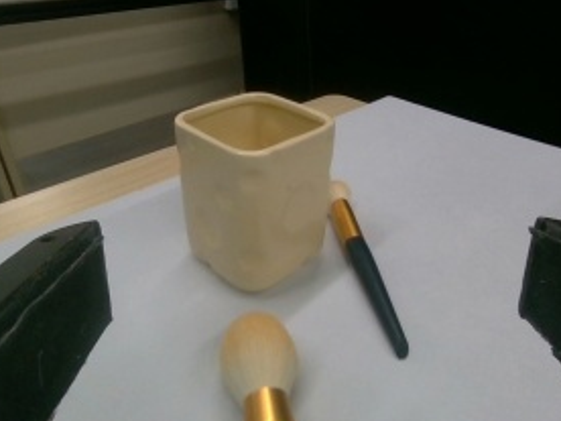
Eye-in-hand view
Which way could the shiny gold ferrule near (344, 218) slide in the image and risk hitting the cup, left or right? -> Left.
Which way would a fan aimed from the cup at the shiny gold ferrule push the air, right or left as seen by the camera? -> Right.
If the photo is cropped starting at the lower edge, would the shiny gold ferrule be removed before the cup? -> Yes.
